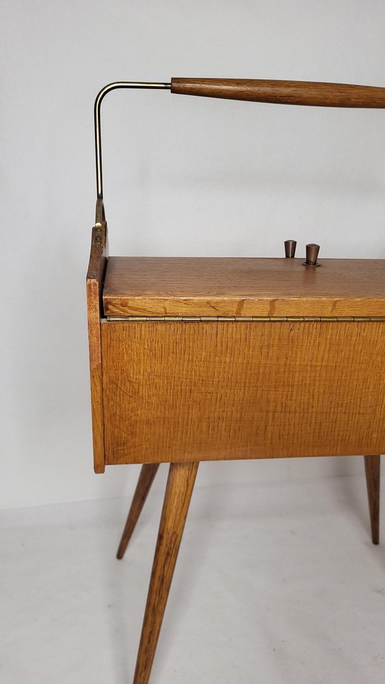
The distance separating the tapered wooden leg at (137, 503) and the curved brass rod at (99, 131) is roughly 541 millimeters.
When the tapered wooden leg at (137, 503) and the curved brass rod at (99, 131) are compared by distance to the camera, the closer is the curved brass rod.
